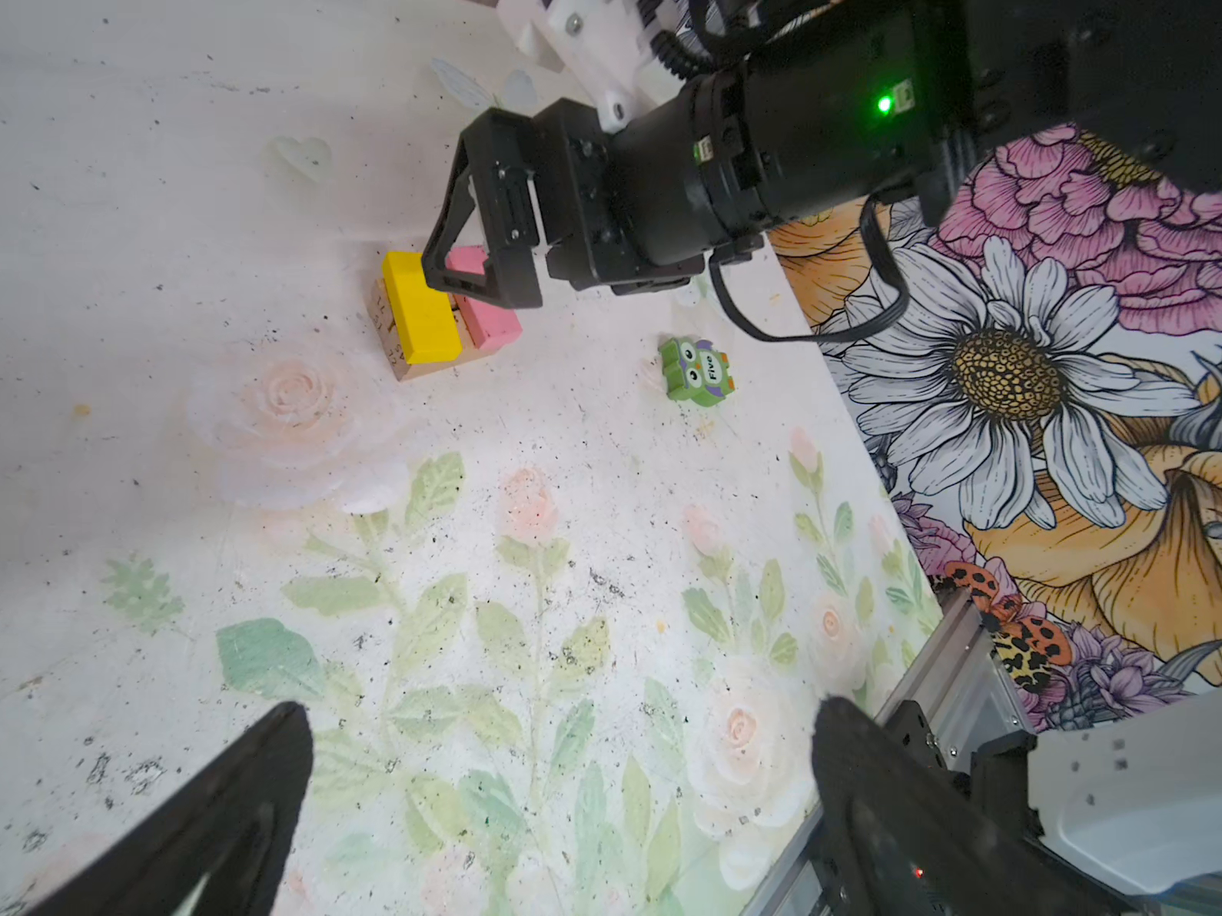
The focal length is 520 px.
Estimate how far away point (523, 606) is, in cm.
32.0
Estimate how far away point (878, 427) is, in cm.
66.5
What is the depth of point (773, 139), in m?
0.172
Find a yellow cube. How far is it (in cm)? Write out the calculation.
Location: (423, 306)
Edge pixels: (407, 252), (436, 362)
Apparent size = sqrt((436 - 407)^2 + (362 - 252)^2) = 114 px
Real size ≈ 6.4 cm
Distance from the camera = focal length * real size / apparent size = 520 * 6.4 / 114 = 29.2 cm
